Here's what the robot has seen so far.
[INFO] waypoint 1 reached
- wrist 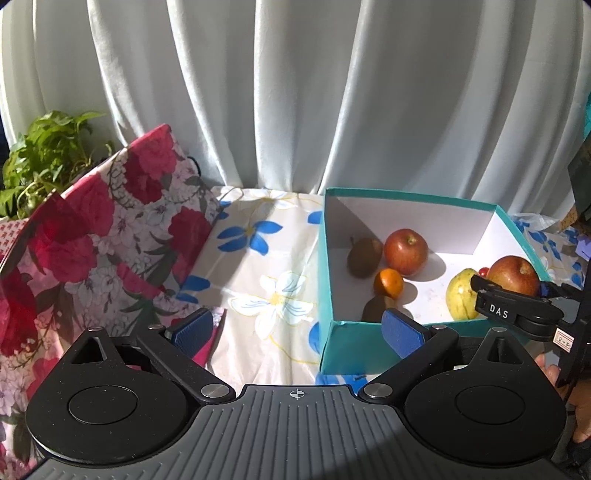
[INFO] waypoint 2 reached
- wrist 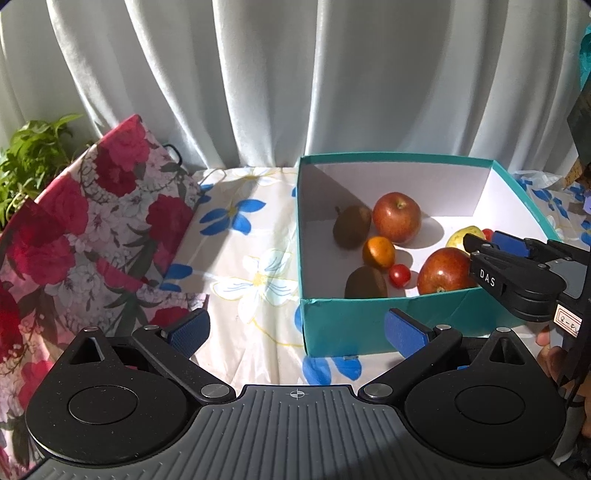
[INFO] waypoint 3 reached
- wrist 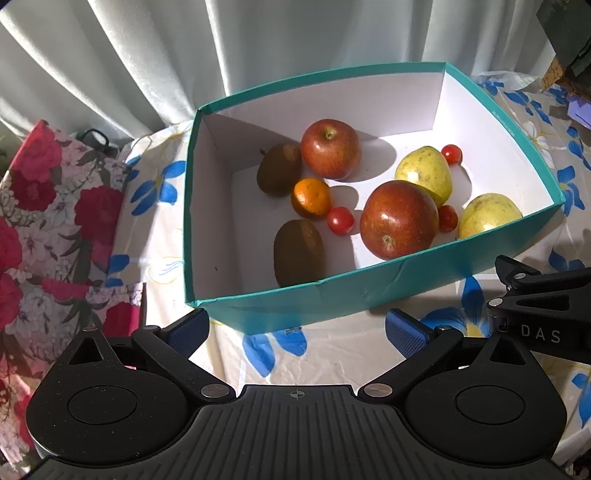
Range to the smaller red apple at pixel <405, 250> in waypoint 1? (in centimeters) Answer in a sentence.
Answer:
The distance from the camera to the smaller red apple at pixel <405, 250> in waypoint 1 is 35.0 cm.
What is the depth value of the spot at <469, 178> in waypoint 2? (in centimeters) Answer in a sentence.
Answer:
Along the camera's viewing axis, the spot at <469, 178> in waypoint 2 is 33.4 cm out.
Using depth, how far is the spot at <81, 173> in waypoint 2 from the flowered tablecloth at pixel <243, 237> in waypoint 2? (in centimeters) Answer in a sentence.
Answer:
The segment joining the spot at <81, 173> in waypoint 2 and the flowered tablecloth at pixel <243, 237> in waypoint 2 has a length of 24.4 cm.
